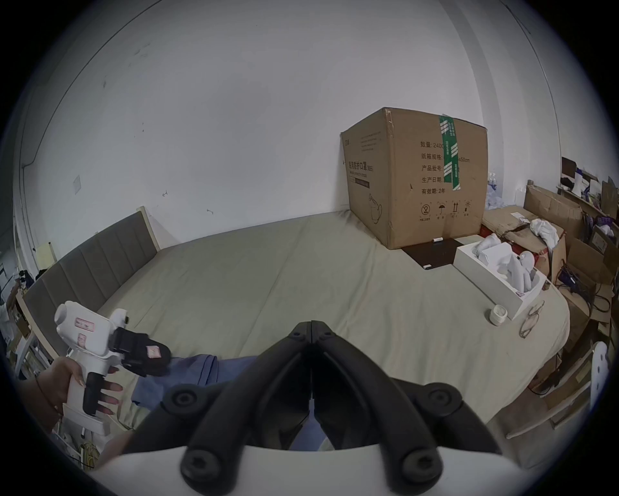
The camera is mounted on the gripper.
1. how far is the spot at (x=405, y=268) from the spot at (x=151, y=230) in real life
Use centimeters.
166.2 cm.
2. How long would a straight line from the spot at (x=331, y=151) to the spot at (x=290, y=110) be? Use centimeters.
35.8 cm.
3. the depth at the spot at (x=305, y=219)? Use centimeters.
110.7 cm.
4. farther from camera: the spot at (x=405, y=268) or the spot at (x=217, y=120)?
The spot at (x=217, y=120).
